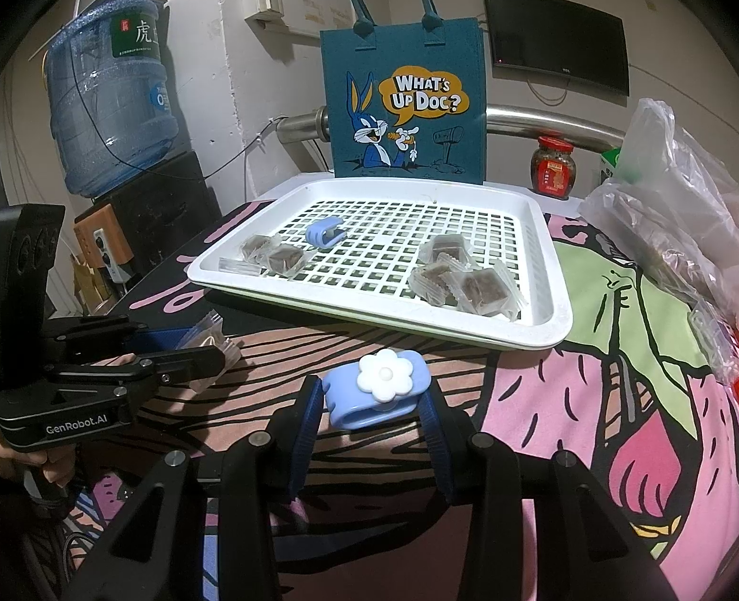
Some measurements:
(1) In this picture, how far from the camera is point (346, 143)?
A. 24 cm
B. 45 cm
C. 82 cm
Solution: B.
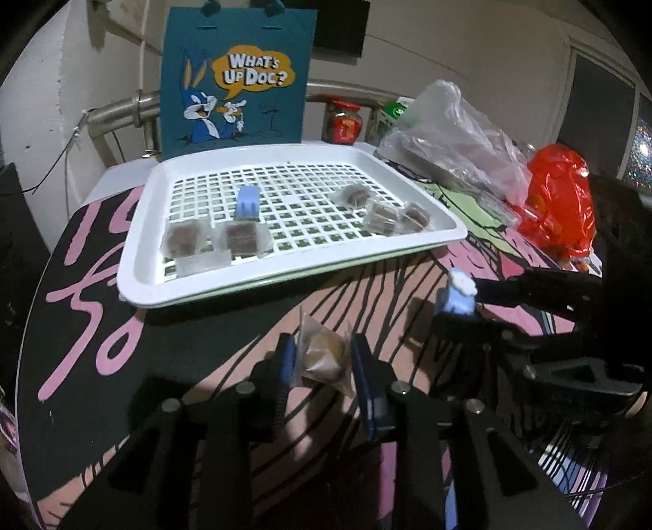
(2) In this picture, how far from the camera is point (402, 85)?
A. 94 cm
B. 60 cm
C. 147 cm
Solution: C.
